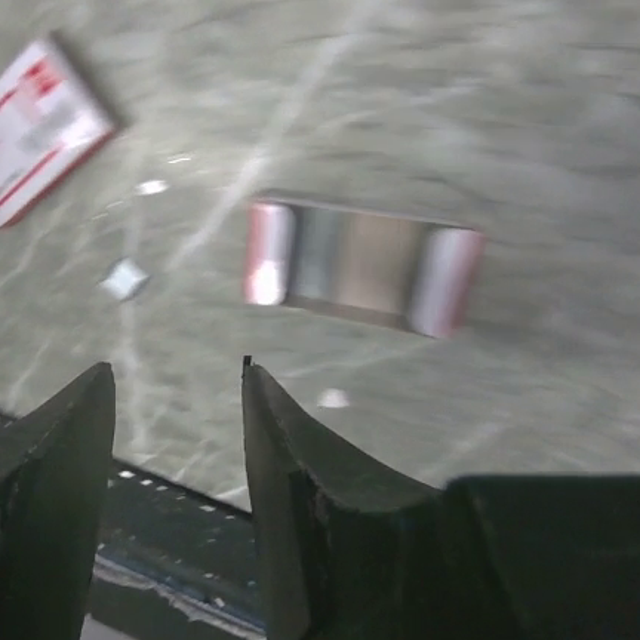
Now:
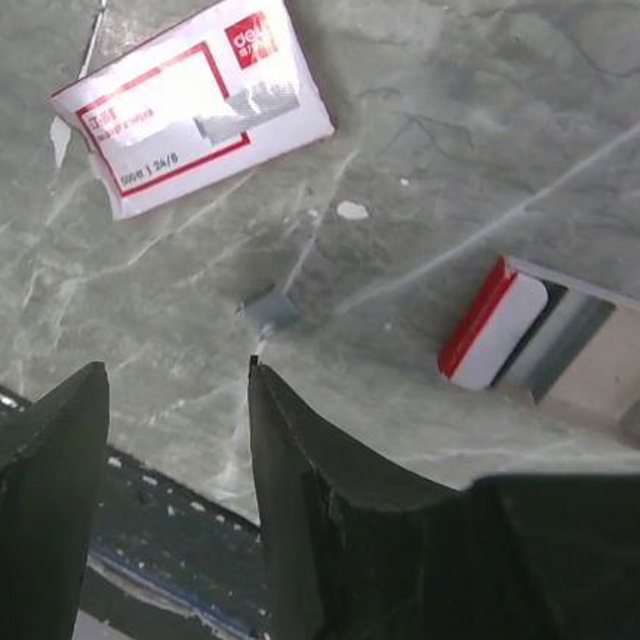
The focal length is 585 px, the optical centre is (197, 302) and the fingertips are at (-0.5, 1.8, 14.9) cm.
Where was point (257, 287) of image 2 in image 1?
[112, 263]
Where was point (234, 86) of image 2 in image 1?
[40, 111]
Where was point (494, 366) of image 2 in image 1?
[282, 285]
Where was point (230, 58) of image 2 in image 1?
[33, 93]
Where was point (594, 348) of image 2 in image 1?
[353, 255]
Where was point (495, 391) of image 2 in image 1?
[291, 305]
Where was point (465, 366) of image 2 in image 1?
[261, 289]
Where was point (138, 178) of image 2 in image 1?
[0, 193]
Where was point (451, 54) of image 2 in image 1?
[175, 59]
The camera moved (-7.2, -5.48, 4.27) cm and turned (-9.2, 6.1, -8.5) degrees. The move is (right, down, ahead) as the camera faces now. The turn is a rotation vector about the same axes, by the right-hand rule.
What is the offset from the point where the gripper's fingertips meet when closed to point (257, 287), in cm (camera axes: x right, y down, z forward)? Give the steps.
Same point in image 1: (112, 263)
Lens distortion: small
Corrected for the turn = (112, 263) rotated by (9.2, -6.1, 8.5) degrees = (58, 148)
Disparity in x = 58 − 257 = -199 px
Pixels from centre = 58 − 197 = -139 px
Depth = (focal length × move right − pixels from centre × move ahead) ÷ disparity = (585 × (-7.2) − (-139) × 4.27) ÷ (-199) = (-4212 − (-593.53)) ÷ (-199) = -3618.47 ÷ (-199) = 18.2 cm
Right of the camera = (x − centre x) × depth ÷ focal length = (257 − 197) × 18.2 ÷ 585 = 1.9 cm
Down from the camera = (y − centre y) × depth ÷ focal length = (287 − 302) × 18.2 ÷ 585 = -0.5 cm
From the fingertips = (right, down, depth) − fingertips = (1.9, -0.5, 18.2) − (-0.5, 1.8, 14.9) = (2.4, -2.3, 3.3) cm
Between the fingers? no
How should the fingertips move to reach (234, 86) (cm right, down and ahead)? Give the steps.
Same point in image 1: (40, 111)
Lens distortion: small
Corrected for the turn = (40, 111) rotated by (9.2, -6.1, 8.5) degrees = (-2, -38)
Disparity in x = -2 − 234 = -236 px
Pixels from centre = -2 − 197 = -199 px
Depth = (focal length × move right − pixels from centre × move ahead) ÷ disparity = (585 × (-7.2) − (-199) × 4.27) ÷ (-236) = (-4212 − (-849.73)) ÷ (-236) = -3362.27 ÷ (-236) = 14.2 cm
Right of the camera = (x − centre x) × depth ÷ focal length = (234 − 197) × 14.2 ÷ 585 = 0.9 cm
Down from the camera = (y − centre y) × depth ÷ focal length = (86 − 302) × 14.2 ÷ 585 = -5.2 cm
From the fingertips = (right, down, depth) − fingertips = (0.9, -5.2, 14.2) − (-0.5, 1.8, 14.9) = (1.4, -7.0, -0.7) cm
Between the fingers? no
